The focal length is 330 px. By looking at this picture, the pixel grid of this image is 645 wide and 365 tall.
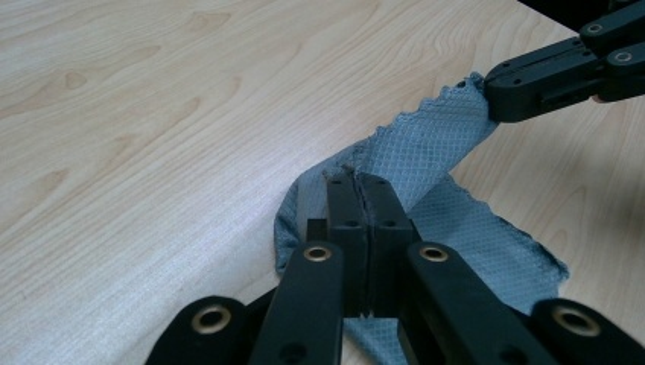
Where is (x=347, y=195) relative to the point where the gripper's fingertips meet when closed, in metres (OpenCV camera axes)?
(-0.003, -0.004, -0.021)

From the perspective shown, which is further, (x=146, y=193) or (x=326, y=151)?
(x=326, y=151)

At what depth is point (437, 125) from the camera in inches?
5.30

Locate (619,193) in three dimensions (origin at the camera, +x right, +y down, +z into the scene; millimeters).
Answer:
(214, 8, 236)

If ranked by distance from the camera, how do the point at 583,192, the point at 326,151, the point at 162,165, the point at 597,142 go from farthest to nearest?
1. the point at 597,142
2. the point at 583,192
3. the point at 326,151
4. the point at 162,165

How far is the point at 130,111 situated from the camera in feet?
0.647

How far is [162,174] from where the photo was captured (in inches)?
7.03

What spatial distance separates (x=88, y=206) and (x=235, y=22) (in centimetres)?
17.9

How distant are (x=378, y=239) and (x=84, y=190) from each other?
16.0 centimetres

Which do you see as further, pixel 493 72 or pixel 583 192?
pixel 583 192

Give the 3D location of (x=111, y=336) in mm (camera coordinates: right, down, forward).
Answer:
(-87, 63, 134)

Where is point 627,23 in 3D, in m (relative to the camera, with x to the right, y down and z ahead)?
(0.124, -0.065, 0.134)

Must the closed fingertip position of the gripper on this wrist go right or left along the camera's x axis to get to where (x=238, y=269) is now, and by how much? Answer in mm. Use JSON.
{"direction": "left", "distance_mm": 50}

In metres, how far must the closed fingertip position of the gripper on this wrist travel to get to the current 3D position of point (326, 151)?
0.099

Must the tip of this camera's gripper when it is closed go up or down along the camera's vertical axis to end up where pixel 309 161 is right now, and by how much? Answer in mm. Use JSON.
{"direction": "up", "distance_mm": 20}

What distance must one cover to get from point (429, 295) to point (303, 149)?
154 millimetres

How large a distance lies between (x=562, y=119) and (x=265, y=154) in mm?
247

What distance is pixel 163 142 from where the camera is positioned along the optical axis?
7.48 inches

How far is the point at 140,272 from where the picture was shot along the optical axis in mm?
150

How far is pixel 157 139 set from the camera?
0.191 meters

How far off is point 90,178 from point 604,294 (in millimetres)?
290

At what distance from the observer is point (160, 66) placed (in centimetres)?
22.2

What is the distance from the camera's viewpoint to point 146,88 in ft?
0.687

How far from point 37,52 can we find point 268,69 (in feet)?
0.478

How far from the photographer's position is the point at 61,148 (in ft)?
0.578

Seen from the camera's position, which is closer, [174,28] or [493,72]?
[493,72]

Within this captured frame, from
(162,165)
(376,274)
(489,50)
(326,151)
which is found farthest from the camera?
(489,50)
